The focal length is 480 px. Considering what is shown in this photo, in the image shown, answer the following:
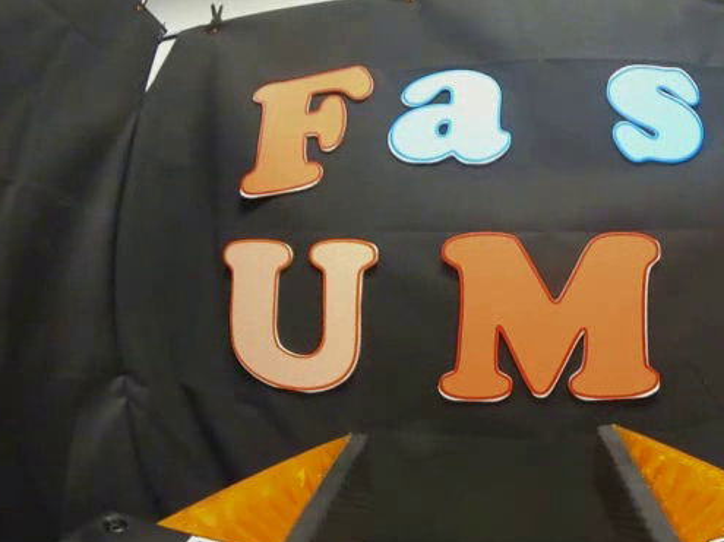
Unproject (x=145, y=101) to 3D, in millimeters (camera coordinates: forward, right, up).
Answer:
(1069, -596, 474)

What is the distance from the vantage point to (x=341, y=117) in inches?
36.08

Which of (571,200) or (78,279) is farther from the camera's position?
(78,279)

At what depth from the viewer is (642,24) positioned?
74.8cm

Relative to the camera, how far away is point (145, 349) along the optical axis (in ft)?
2.960

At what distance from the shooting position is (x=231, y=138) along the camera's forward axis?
3.289 feet

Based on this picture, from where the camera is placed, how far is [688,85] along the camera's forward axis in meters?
0.675

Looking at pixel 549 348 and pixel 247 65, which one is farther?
pixel 247 65

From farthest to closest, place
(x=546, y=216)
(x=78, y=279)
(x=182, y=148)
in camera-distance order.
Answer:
(x=182, y=148) > (x=78, y=279) > (x=546, y=216)

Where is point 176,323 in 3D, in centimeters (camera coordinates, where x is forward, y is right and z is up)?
(93.7, -39.8, -13.1)

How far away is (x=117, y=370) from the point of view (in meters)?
0.877

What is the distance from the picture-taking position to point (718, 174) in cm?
62.9

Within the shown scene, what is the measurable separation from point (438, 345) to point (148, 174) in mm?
764

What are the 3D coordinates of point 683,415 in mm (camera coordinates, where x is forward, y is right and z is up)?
(583, 489, -281)

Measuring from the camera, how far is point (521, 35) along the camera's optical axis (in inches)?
33.22

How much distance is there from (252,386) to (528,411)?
50.9 centimetres

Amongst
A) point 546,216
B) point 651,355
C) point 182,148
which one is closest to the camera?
point 651,355

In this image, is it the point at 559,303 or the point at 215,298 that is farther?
the point at 215,298

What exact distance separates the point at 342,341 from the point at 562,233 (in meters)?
0.428

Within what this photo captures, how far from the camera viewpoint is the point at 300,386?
0.827m

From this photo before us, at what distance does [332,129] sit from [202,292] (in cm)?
46.4

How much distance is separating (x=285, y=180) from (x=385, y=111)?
25.3cm

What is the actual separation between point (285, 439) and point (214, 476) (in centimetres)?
22.8
